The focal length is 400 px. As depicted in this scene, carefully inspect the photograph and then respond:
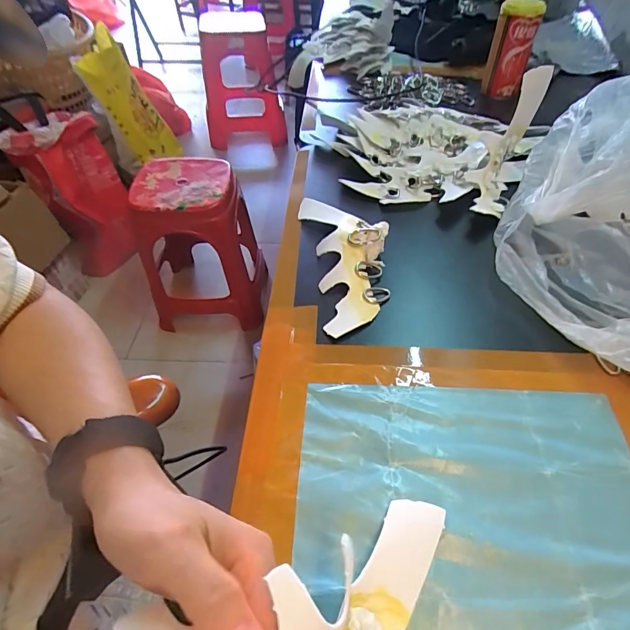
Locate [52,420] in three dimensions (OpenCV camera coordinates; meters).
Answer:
(-0.165, 0.069, 0.257)

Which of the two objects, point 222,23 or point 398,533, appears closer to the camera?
point 398,533

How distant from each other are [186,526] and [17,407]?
17.5cm

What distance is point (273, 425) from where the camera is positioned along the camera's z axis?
0.996 feet

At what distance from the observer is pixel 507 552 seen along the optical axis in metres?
0.23

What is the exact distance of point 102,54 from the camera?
4.783 ft

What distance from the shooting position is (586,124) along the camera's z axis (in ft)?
1.53

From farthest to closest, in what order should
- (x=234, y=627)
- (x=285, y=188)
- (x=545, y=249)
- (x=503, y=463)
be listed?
(x=285, y=188)
(x=545, y=249)
(x=503, y=463)
(x=234, y=627)

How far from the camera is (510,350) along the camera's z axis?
13.58 inches

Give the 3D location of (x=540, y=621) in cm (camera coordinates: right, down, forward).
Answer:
(13.4, 18.1, 20.8)

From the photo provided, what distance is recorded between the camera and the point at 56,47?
1.41 meters

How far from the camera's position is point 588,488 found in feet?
0.85

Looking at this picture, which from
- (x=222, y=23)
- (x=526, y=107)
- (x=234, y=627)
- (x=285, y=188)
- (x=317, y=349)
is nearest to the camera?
(x=234, y=627)

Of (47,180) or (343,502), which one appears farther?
(47,180)

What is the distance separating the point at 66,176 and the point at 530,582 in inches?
61.25

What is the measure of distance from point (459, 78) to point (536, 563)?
2.742ft

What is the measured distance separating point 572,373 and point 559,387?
22 millimetres

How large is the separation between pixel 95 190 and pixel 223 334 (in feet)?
2.10

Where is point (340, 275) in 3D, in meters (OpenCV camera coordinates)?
(0.027, -0.037, 0.400)

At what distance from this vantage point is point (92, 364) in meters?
0.28

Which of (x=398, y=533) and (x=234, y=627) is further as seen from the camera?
(x=398, y=533)

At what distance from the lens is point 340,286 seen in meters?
0.40

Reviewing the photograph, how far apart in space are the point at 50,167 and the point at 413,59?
3.651ft
